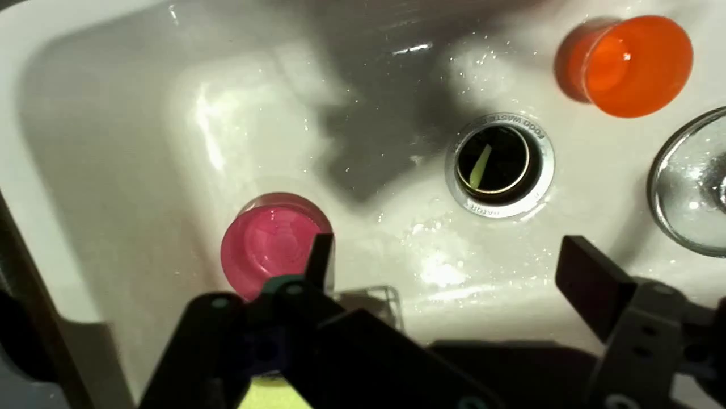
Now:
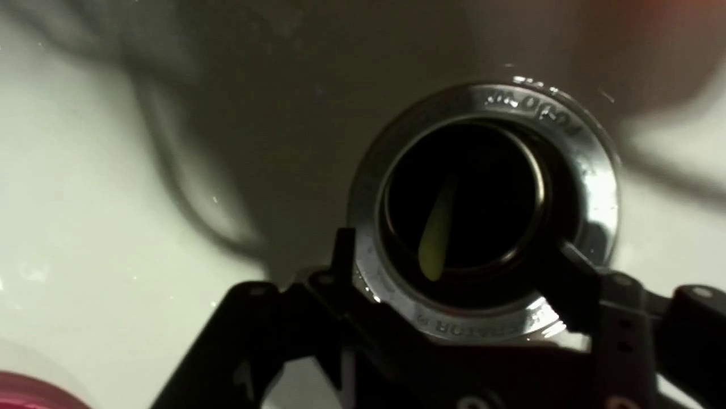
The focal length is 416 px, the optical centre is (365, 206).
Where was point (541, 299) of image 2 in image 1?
[516, 202]
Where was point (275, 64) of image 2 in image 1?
[433, 93]
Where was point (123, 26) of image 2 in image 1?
[380, 71]
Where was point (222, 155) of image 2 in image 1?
[404, 124]
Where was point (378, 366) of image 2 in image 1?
on the gripper
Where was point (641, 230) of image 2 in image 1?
[561, 180]
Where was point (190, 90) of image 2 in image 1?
[398, 97]
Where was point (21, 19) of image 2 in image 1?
[345, 62]
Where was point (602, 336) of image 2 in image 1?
on the gripper
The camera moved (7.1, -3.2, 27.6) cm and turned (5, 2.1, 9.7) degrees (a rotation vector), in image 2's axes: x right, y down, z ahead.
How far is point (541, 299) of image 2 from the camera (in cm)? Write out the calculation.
Same point in image 1: (516, 202)
Lens distortion: small
Corrected for the turn = (516, 202) rotated by (-5, -2.1, -9.7) degrees = (499, 214)
Disparity in y = 214 - 299 = -85 px
Pixels from centre = 214 - 206 = 8 px
Depth = (focal length * move down - pixels from centre * move ahead) / disparity = (416 * (-3.2) - 8 * 27.6) / (-85) = (-1331.2 - 220.8) / (-85) = -1552 / (-85) = 18.3 cm
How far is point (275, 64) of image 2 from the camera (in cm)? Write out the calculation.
Same point in image 1: (433, 93)
Lens distortion: small
Corrected for the turn = (433, 93) rotated by (-5, -2.1, -9.7) degrees = (400, 123)
Disparity in x = 400 - 275 = 125 px
Pixels from centre = 400 - 365 = 35 px
Depth = (focal length * move right - pixels from centre * move ahead) / disparity = (416 * 7.1 - 35 * 27.6) / 125 = (2953.6 - 966) / 125 = 1987.6 / 125 = 15.9 cm
